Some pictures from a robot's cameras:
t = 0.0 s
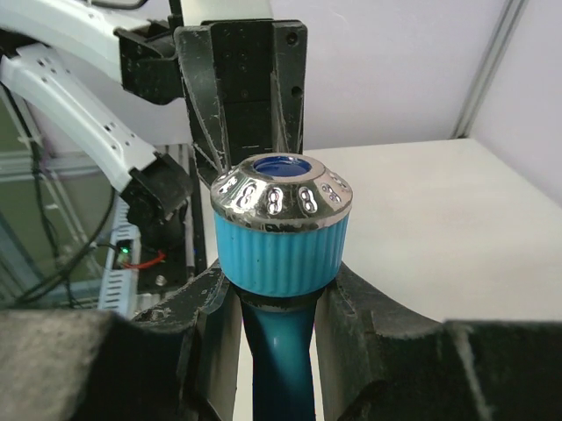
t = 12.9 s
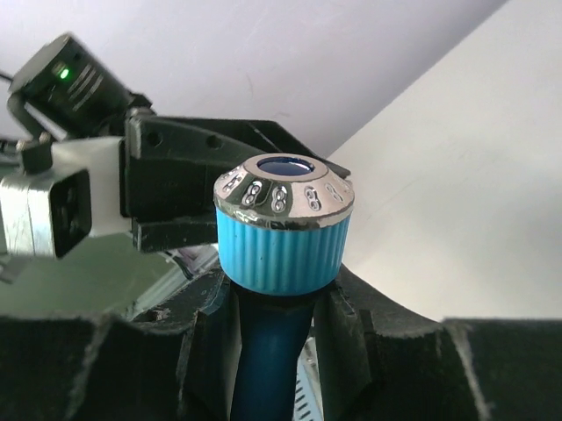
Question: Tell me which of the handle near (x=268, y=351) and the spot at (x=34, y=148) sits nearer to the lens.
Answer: It looks like the handle near (x=268, y=351) is nearer.

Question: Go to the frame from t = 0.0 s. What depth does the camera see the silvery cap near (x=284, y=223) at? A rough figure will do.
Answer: It's about 8 cm away.

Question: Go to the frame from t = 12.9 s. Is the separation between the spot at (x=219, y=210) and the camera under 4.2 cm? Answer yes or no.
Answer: No.

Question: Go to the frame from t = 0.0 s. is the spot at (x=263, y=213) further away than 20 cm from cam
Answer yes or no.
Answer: No.

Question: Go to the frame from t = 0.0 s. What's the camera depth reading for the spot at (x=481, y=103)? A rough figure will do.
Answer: About 86 cm from the camera.

